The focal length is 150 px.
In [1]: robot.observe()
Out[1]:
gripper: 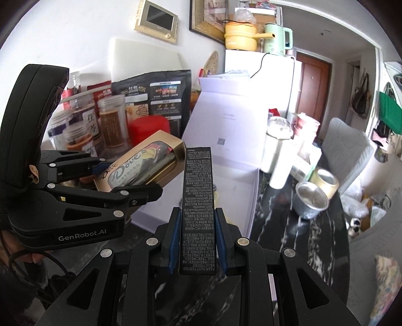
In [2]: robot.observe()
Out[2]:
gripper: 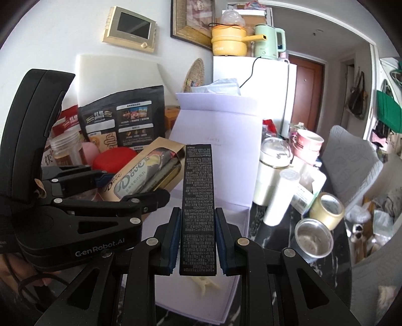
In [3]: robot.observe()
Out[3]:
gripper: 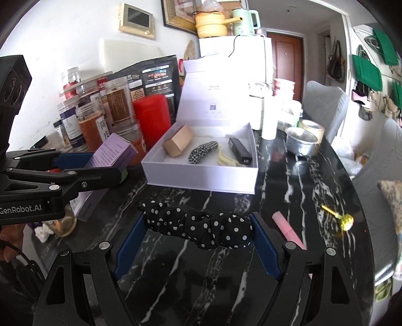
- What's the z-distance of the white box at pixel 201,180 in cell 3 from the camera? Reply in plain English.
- In camera coordinates, the white box at pixel 201,180 in cell 3 has a depth of 28.5 centimeters.
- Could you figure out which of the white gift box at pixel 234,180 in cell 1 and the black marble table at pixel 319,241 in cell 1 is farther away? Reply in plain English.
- Out of the white gift box at pixel 234,180 in cell 1 and the black marble table at pixel 319,241 in cell 1, the one further from the camera is the white gift box.
